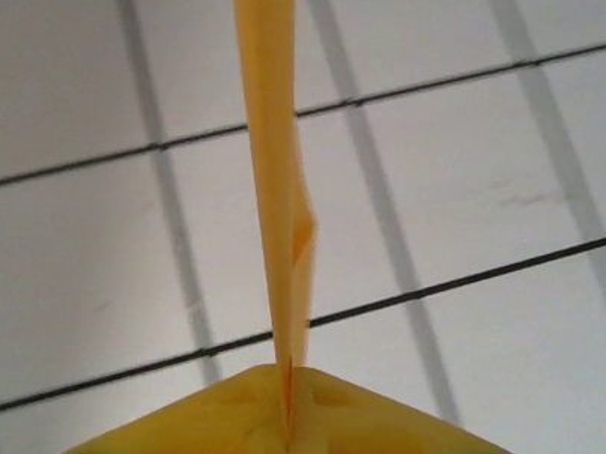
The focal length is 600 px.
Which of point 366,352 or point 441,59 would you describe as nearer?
point 366,352

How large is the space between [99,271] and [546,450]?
22.1cm

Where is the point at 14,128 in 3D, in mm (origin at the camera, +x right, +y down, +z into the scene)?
(-140, -48, 278)

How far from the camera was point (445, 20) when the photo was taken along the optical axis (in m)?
0.318

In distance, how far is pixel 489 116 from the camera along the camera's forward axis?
0.311m

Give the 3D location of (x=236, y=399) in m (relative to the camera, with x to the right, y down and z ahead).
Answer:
(-0.009, 0.023, 0.081)

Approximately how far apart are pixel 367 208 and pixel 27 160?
0.543ft

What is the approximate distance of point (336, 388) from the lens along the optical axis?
84mm

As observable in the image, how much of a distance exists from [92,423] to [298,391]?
21.2cm

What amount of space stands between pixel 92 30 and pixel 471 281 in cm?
22.7

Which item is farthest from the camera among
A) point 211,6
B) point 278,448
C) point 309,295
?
point 211,6

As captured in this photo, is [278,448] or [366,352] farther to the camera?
[366,352]

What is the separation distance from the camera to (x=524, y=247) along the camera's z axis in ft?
0.986

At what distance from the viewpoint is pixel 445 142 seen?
1.001 ft

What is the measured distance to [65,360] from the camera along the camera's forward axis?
10.38 inches

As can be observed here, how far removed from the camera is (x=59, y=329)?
0.871 ft

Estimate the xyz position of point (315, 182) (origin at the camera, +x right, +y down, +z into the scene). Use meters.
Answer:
(0.006, -0.022, 0.292)

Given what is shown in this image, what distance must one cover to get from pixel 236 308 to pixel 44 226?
0.321 ft

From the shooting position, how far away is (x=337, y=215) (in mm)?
291

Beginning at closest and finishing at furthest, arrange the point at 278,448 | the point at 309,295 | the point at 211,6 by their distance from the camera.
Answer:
the point at 278,448
the point at 309,295
the point at 211,6

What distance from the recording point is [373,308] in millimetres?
286

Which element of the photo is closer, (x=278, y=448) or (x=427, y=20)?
(x=278, y=448)

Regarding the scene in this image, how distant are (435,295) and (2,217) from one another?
0.208 meters
